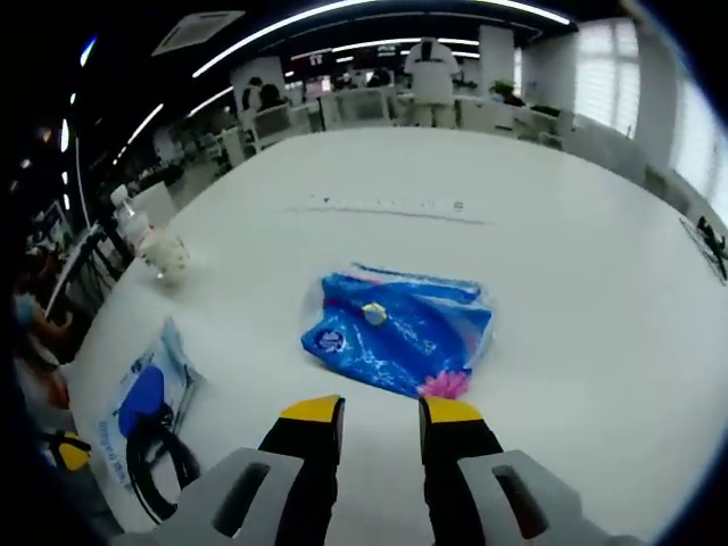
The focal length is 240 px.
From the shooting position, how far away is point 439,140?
56.7 cm

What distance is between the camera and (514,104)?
6.818 feet

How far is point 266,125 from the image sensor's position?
2.09 m

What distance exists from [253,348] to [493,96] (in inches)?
146.53

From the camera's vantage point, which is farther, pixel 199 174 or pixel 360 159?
pixel 199 174

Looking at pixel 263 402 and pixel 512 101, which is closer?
pixel 263 402

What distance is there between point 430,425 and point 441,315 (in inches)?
3.93

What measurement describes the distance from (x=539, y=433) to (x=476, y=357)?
0.08 m

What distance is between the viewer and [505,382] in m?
0.15

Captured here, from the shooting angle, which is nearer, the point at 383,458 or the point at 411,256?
the point at 383,458

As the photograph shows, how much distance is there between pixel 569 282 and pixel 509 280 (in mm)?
80

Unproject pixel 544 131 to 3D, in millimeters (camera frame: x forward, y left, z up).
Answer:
(2047, -2170, 1970)

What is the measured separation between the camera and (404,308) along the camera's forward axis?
0.18 metres

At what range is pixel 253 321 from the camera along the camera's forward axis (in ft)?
0.70

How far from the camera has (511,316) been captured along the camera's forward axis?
18.6 cm

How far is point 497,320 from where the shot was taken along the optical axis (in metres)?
0.19

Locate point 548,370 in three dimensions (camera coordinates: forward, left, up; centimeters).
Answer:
(14.7, -13.8, -6.9)

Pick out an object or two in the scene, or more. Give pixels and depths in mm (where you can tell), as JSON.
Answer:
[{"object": "thin pale strip", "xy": [387, 207], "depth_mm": 324}, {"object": "packet", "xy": [142, 393]}]
